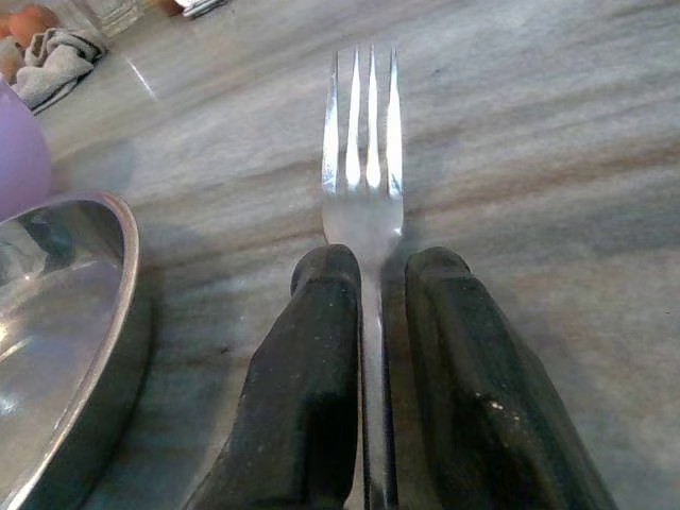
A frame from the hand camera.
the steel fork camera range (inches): 5.6
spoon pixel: not in the image
